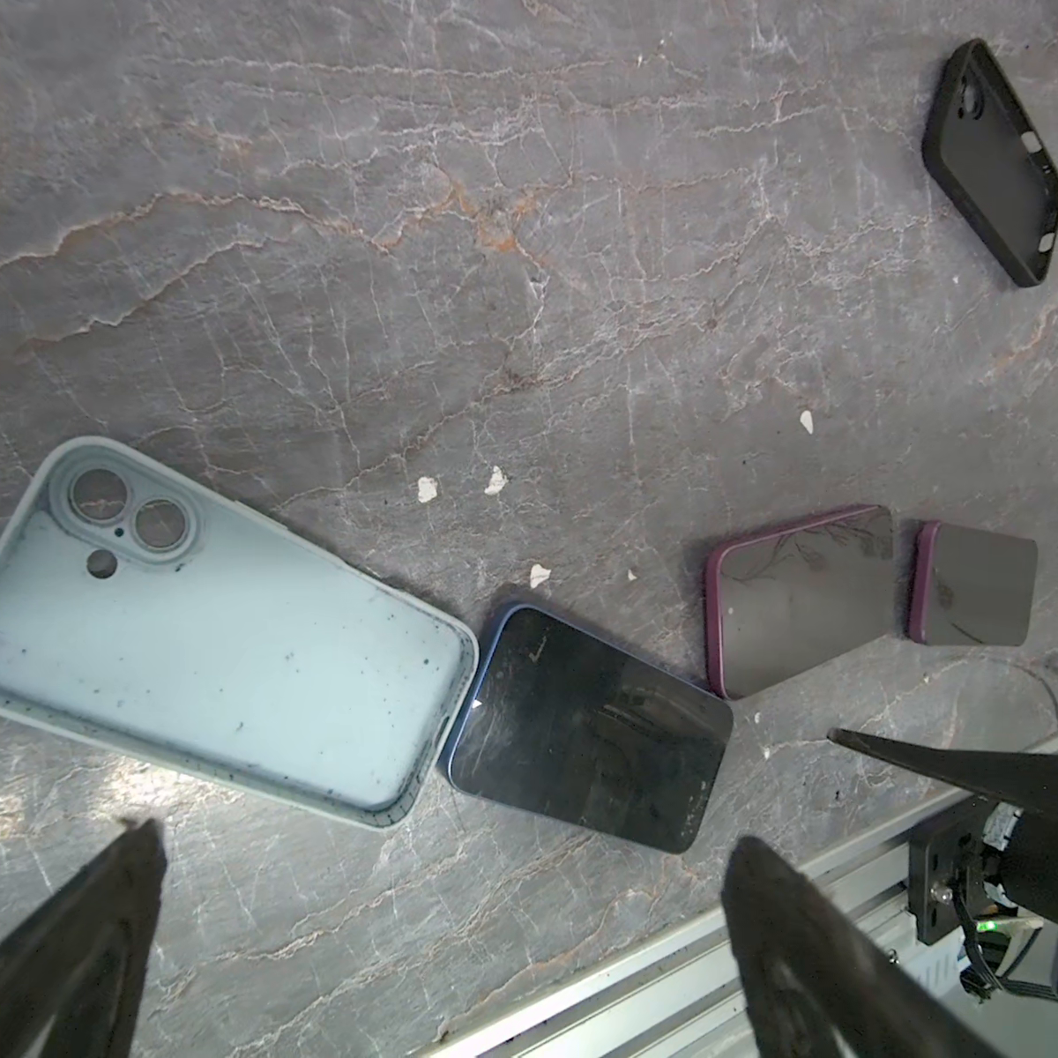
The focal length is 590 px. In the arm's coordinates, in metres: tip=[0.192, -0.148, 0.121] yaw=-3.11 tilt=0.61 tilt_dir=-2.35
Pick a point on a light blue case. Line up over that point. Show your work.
Light blue case: pixel (215, 651)
Going straight down, the gripper lands at: (279, 667)
Gap right in the picture ≈ -0.020 m
Gap up in the picture ≈ 0.007 m
Picture right, in the arm's axes = (cos(yaw), sin(yaw)) = (cos(-3.11), sin(-3.11)) = (-1.000, -0.032)
Picture up, in the arm's axes = (-sin(yaw), cos(yaw)) = (0.032, -1.000)
Move = gap right · picture right + gap up · picture up = -0.020 · (-1.000, -0.032) + 0.007 · (0.032, -1.000) = (0.020, -0.006) m
New position = tip + move = (0.192, -0.148) + (0.020, -0.006) = (0.212, -0.154) m
Distance to move = √(0.020² + (-0.006)²) = 0.021 m
Lined up before moving (within 0.02 m)? 0.021 ≥ 0.02, so no
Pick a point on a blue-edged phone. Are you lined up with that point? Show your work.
Blue-edged phone: pixel (585, 740)
Going straight down, the gripper lands at: (279, 667)
Gap right in the picture ≈ 0.124 m
Gap up in the picture ≈ -0.043 m
Picture right, in the arm's axes = (cos(yaw), sin(yaw)) = (cos(-3.11), sin(-3.11)) = (-1.000, -0.032)
Picture up, in the arm's axes = (-sin(yaw), cos(yaw)) = (0.032, -1.000)
Move = gap right · picture right + gap up · picture up = 0.124 · (-1.000, -0.032) + (-0.043) · (0.032, -1.000) = (-0.125, 0.039) m
New position = tip + move = (0.192, -0.148) + (-0.125, 0.039) = (0.067, -0.109) m
Distance to move = √((-0.125)² + 0.039²) = 0.131 m
Lined up (within 0.02 m)? 0.131 ≥ 0.02, so no
